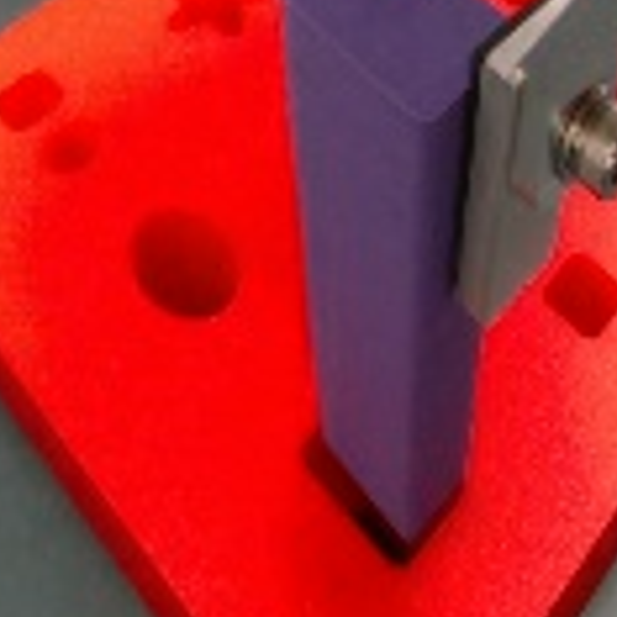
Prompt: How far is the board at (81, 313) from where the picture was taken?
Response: Around 230 mm.

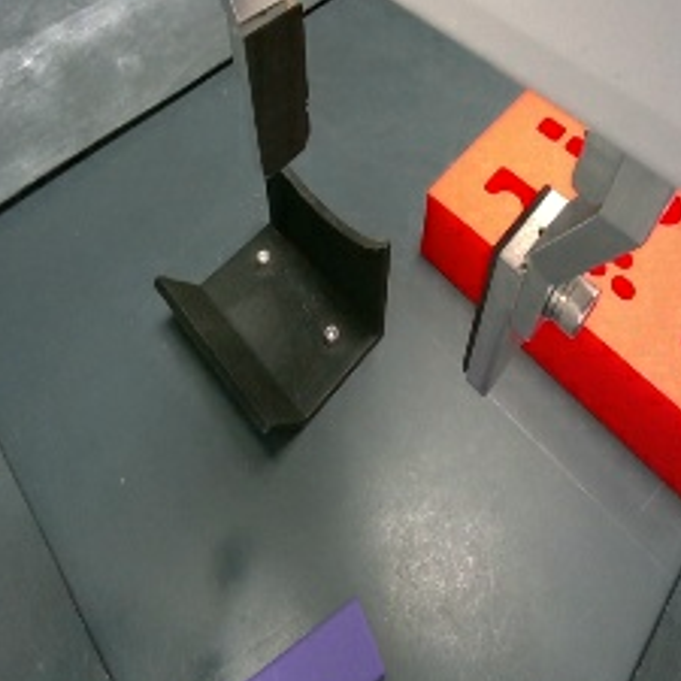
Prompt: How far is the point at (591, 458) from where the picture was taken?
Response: Around 301 mm.

